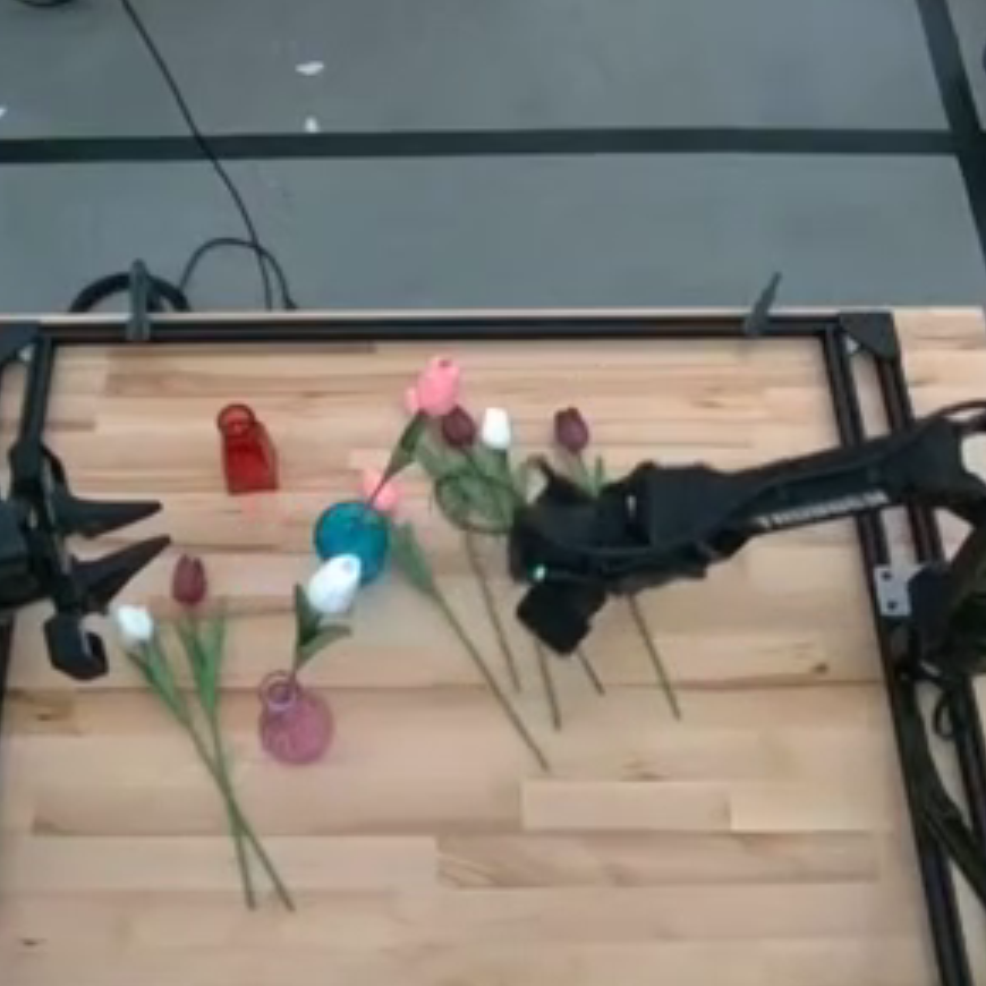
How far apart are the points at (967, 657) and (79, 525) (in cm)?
73.7
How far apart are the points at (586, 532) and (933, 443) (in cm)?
25.4
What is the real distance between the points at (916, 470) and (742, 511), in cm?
11.8
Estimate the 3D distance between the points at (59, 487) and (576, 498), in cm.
42.3
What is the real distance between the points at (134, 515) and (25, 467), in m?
0.088
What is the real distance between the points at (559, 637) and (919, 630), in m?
0.307
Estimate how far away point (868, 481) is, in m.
0.705
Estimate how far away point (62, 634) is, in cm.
77.0
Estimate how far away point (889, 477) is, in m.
0.697
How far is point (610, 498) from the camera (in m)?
0.837
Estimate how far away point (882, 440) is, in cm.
71.0
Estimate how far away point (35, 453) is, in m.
0.824
